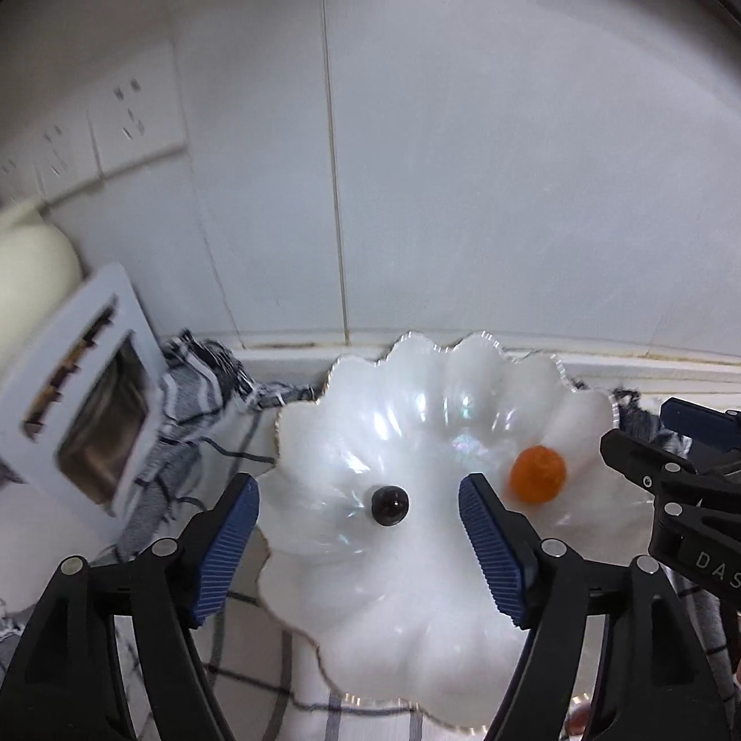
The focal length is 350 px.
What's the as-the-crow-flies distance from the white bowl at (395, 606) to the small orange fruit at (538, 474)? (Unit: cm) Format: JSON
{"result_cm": 13.8}
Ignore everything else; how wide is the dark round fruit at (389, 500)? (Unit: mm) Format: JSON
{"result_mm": 26}
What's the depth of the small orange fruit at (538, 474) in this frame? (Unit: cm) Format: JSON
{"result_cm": 23.0}
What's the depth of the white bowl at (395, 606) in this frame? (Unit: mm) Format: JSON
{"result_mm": 197}
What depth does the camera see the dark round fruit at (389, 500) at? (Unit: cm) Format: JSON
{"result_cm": 23.4}
